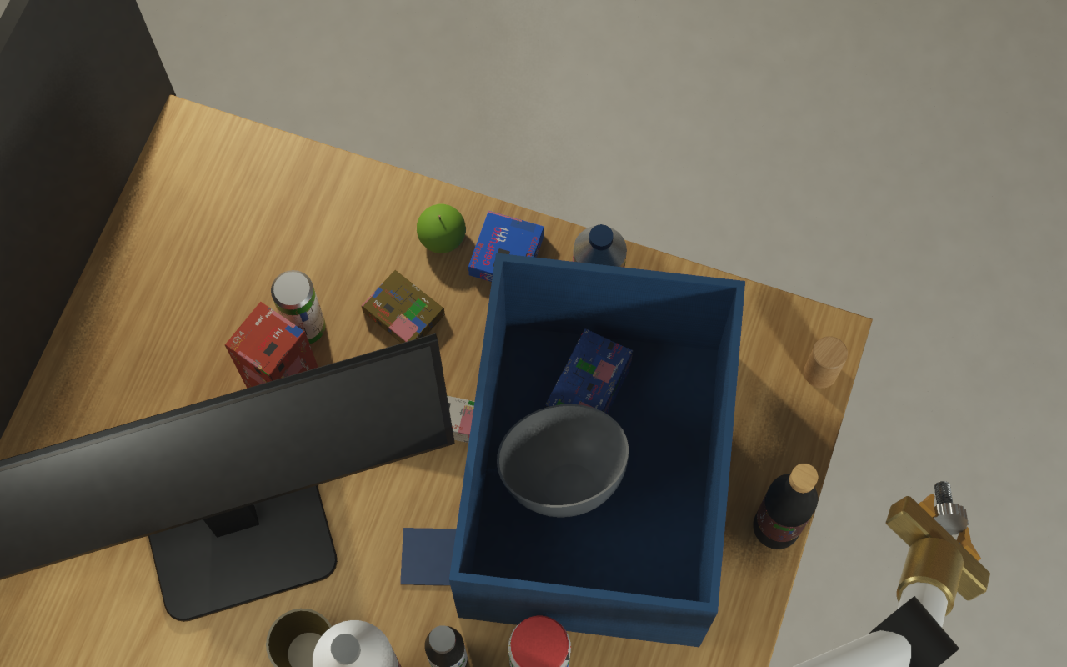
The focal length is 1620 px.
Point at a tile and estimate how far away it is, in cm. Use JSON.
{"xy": [427, 556], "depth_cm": 203.8}
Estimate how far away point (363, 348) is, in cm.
214.2
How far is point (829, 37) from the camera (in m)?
3.203
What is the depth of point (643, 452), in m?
2.087
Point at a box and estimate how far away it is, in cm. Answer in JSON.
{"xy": [593, 373], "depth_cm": 204.9}
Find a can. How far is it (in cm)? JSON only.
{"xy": [298, 303], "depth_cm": 202.0}
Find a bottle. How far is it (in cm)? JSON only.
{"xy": [787, 508], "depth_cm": 189.7}
